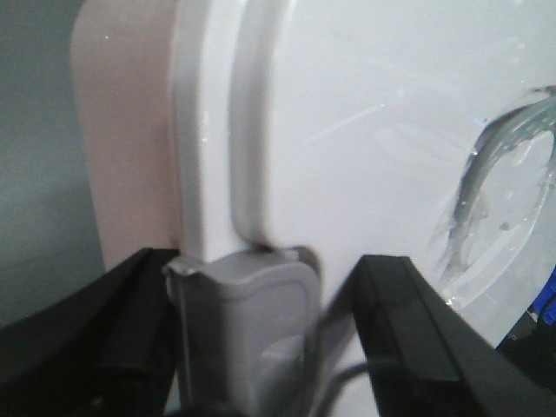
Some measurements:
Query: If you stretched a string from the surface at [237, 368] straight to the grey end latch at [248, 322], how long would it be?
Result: 0.013 meters
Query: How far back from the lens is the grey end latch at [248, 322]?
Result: 0.088 meters
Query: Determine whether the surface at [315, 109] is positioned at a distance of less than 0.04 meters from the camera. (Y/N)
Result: N
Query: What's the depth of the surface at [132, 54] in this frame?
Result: 0.086 meters
